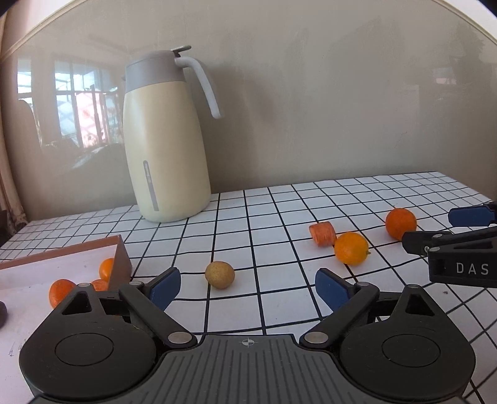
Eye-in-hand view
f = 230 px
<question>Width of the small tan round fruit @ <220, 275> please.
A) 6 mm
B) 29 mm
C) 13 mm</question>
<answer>B) 29 mm</answer>
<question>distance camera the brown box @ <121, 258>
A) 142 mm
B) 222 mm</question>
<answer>B) 222 mm</answer>
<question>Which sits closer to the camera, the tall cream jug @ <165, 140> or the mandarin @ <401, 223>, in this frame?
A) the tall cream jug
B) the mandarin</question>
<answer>B) the mandarin</answer>
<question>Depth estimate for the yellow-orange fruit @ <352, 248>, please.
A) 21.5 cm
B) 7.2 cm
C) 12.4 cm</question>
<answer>A) 21.5 cm</answer>
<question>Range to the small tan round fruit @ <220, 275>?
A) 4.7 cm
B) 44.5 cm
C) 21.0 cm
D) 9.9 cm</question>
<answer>C) 21.0 cm</answer>
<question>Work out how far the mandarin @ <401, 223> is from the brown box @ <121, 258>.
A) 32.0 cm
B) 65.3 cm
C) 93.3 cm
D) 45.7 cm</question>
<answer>A) 32.0 cm</answer>
